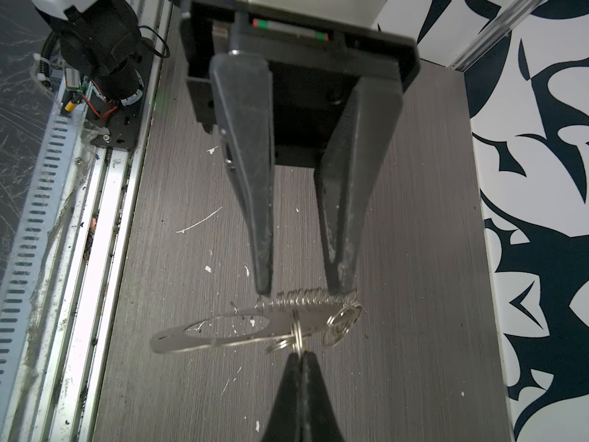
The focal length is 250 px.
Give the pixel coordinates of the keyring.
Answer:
[178, 339]

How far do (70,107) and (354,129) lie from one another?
452mm

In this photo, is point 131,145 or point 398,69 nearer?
point 398,69

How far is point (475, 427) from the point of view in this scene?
45.0cm

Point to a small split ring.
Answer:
[297, 336]

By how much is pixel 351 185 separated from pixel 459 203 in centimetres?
58.4

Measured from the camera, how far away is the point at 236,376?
1.221ft

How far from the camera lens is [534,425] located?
1.504 ft

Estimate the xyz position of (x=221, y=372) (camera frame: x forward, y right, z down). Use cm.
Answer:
(36.8, -10.8, 21.0)

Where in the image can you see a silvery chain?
(309,298)

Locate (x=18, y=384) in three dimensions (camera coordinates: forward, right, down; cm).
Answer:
(31.1, -33.8, 18.8)

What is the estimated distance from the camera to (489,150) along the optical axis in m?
0.596

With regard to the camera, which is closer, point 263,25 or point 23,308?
point 263,25

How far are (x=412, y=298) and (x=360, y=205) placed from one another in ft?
1.488

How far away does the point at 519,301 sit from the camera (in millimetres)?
505

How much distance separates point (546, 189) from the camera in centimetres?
48.1

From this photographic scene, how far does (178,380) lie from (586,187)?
0.740m

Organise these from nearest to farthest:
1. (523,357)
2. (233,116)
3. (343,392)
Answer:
1. (233,116)
2. (343,392)
3. (523,357)

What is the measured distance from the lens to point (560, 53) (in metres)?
0.481

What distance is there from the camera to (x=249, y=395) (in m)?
0.371
